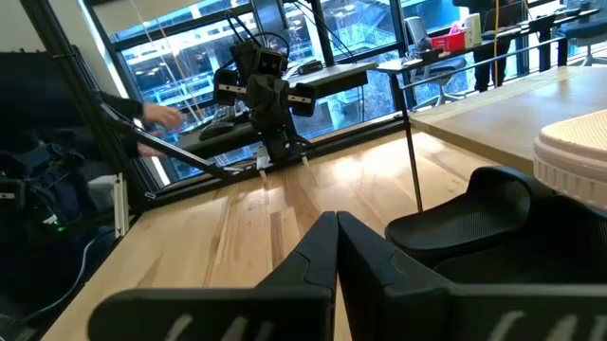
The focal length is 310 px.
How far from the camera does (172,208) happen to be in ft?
2.344

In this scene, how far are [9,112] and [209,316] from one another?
3148mm

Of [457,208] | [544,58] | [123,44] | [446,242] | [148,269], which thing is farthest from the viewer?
[123,44]

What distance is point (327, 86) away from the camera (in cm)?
106.2

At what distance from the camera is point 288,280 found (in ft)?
0.198

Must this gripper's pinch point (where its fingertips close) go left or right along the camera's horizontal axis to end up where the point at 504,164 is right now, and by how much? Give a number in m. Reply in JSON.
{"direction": "right", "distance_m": 0.120}

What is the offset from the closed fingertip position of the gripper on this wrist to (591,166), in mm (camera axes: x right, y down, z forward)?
(95, -21, 6)

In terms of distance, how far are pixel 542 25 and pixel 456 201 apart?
2878 millimetres

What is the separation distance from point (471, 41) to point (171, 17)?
2929mm

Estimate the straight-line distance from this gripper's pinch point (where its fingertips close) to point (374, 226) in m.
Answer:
0.331

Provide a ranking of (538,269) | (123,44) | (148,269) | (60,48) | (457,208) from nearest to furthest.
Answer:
1. (538,269)
2. (457,208)
3. (148,269)
4. (60,48)
5. (123,44)

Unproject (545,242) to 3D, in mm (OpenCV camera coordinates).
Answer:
(215, 65, 280)

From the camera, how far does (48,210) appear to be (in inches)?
28.85

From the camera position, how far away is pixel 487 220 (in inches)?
13.02

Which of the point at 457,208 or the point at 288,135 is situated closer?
the point at 457,208

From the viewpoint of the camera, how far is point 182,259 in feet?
1.602

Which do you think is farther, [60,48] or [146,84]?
[146,84]

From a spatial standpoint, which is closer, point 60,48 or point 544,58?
point 60,48

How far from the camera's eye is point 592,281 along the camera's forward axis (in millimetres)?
244

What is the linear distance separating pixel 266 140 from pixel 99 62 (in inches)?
130.07

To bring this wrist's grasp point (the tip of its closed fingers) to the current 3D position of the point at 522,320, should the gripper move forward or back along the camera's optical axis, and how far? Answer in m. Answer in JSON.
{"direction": "back", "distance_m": 0.073}

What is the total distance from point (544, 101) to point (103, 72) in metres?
3.825

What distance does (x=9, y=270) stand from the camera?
73.0 cm

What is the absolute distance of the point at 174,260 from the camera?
49.3 centimetres

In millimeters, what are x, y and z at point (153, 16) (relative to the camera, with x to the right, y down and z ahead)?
(-1655, -1630, 3194)

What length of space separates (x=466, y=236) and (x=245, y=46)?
0.496 m

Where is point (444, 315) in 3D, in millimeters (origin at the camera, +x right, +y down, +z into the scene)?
(17, 18, 38)
